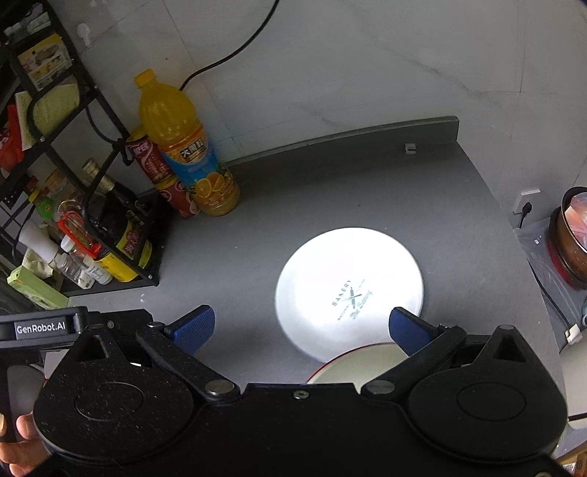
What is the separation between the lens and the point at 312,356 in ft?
0.93

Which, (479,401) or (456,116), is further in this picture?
(456,116)

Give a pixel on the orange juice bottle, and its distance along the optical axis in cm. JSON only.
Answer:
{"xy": [183, 146], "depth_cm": 35.0}

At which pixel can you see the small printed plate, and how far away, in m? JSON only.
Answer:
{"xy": [349, 282], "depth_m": 0.338}

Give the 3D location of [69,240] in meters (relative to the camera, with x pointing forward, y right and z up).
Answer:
(0.362, -0.428, 0.003)

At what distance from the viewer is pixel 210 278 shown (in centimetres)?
40.4

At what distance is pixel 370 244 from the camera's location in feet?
1.11

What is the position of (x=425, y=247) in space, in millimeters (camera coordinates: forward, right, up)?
(341, 165, -8)

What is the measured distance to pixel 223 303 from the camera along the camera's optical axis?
1.219 feet

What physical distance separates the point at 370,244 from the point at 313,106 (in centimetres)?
24.5

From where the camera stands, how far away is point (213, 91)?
0.37m

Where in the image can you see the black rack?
(95, 191)

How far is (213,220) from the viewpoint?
47.5 centimetres

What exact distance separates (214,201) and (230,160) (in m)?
0.10

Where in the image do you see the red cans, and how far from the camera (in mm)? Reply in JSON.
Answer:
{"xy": [161, 176], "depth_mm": 418}

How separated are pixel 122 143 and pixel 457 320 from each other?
0.56m

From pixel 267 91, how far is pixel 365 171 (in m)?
0.21

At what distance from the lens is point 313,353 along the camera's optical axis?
0.938 ft

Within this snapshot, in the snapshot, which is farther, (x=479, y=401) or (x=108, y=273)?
(x=108, y=273)

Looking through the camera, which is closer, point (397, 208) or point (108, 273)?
point (397, 208)

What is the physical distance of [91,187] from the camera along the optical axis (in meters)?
0.30
